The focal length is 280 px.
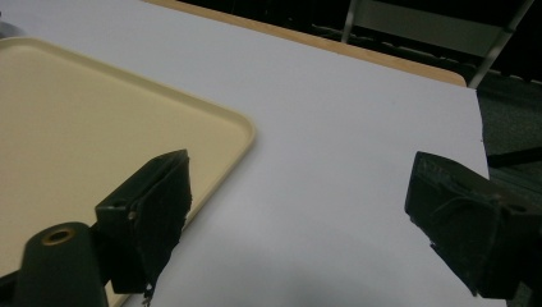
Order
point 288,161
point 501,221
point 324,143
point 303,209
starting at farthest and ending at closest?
point 324,143 → point 288,161 → point 303,209 → point 501,221

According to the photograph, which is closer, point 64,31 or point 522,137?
point 64,31

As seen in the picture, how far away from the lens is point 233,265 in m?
0.19

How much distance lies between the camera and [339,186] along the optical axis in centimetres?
24.6

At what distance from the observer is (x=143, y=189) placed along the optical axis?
0.07 meters

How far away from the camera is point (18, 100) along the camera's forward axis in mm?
296

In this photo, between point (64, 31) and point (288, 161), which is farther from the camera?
point (64, 31)

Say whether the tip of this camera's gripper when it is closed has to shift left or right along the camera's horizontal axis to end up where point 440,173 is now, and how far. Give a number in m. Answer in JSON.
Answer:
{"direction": "right", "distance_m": 0.040}

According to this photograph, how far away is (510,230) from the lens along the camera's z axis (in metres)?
0.06

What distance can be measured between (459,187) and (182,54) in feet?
1.32

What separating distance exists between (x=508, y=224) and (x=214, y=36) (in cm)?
46.7

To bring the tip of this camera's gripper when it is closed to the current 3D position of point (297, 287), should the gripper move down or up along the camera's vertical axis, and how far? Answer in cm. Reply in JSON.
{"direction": "down", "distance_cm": 8.1}

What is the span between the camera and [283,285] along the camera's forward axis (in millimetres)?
182

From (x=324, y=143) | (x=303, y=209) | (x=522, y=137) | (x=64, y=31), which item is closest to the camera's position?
(x=303, y=209)

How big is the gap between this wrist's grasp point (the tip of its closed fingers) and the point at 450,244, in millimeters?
58

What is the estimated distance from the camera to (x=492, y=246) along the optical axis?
0.06 meters

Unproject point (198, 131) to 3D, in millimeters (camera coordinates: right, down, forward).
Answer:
(-72, -22, 280)

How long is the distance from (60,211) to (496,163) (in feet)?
5.04

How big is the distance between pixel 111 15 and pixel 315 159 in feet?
1.52

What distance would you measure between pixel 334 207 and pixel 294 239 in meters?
0.05

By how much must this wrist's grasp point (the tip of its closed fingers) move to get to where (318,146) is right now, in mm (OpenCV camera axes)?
(40, -13, 168)

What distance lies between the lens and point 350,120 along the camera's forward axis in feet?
1.04

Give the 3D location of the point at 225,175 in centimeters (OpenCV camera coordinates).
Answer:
(-3.8, 1.9, 23.6)

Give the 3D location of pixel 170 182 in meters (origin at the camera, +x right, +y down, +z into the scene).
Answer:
(-0.028, 0.008, 0.079)

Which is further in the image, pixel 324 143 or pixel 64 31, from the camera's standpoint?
pixel 64 31

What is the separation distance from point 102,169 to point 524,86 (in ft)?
8.26

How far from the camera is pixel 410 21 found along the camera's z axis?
1.40 meters
